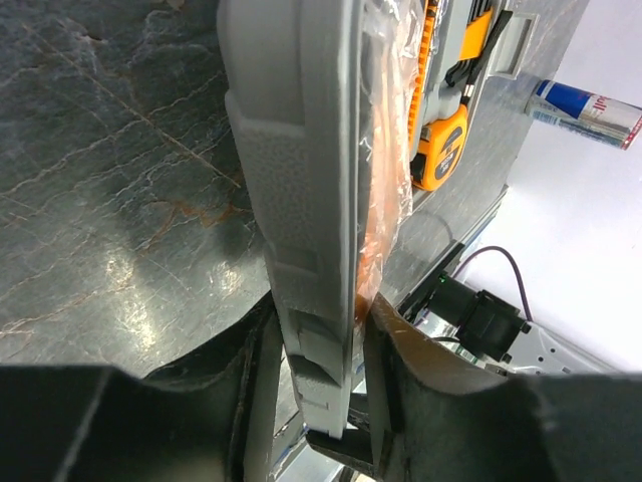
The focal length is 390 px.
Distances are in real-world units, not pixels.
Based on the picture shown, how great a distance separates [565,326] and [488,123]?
63.1cm

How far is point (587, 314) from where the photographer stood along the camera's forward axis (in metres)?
0.807

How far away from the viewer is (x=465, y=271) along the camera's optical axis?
0.874 metres

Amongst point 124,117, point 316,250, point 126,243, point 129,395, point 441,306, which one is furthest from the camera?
point 441,306

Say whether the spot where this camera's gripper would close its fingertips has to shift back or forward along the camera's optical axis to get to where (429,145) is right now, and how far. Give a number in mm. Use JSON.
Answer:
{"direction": "forward", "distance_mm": 104}

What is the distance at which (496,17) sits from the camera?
24.8 cm

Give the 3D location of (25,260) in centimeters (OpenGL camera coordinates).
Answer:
(-8.8, -0.5, -11.3)

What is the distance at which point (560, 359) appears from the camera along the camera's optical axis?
0.509 metres

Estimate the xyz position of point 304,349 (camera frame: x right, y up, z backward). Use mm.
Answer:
(-7, -33, -121)

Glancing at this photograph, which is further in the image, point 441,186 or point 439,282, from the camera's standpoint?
point 439,282

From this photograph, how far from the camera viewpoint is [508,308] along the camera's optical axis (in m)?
0.539

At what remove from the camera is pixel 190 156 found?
14.0 cm

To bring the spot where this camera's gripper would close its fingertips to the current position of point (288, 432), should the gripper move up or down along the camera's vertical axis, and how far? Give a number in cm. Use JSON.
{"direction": "down", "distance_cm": 17.9}

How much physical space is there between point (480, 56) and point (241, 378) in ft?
0.876

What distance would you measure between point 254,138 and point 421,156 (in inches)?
8.28

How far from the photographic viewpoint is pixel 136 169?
0.414 ft

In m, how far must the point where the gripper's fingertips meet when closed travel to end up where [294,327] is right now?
0.037

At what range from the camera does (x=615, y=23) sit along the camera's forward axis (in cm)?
55.0

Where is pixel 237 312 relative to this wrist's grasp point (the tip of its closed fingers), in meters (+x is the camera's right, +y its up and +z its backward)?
(-0.048, -0.019, -0.069)

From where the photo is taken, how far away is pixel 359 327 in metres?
0.116

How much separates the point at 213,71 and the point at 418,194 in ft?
0.844

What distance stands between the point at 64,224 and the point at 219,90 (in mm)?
66

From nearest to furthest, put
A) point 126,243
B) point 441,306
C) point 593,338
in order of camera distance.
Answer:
point 126,243, point 441,306, point 593,338

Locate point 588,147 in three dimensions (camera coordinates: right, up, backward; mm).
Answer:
(436, 158, -649)

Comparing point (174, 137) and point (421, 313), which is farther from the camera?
point (421, 313)

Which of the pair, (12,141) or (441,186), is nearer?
(12,141)

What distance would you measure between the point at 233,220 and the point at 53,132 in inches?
3.25
